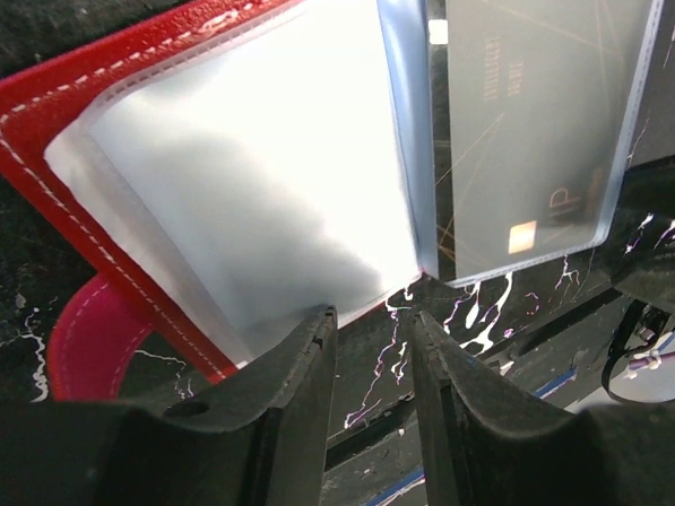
Query: Find the distance between the spot at pixel [368, 168] and the open card holder at [11, 104]. (in inches) Roughly is fine.
Result: 3 inches
Query: Tell me if the open card holder at [11, 104] is beyond 5 inches from the camera.
Result: no
Query: Say the depth of the spot at pixel [256, 259]. (in inches) Roughly is fine.
Result: 5 inches
Query: Which of the spot at pixel [216, 410] and the spot at pixel [276, 315] is the camera farther from?
Result: the spot at pixel [276, 315]
Query: Tell me which of the spot at pixel [368, 168] and the spot at pixel [301, 84] sits nearer to the lens.
Result: the spot at pixel [301, 84]
Query: Looking at this photo, what's the depth of the spot at pixel [593, 156]? (in inches) Roughly is fine.
Result: 6 inches
Query: What distance separates the spot at pixel [216, 410] from the spot at pixel [256, 259]? (in inches) Roughly is fine.
Result: 2 inches
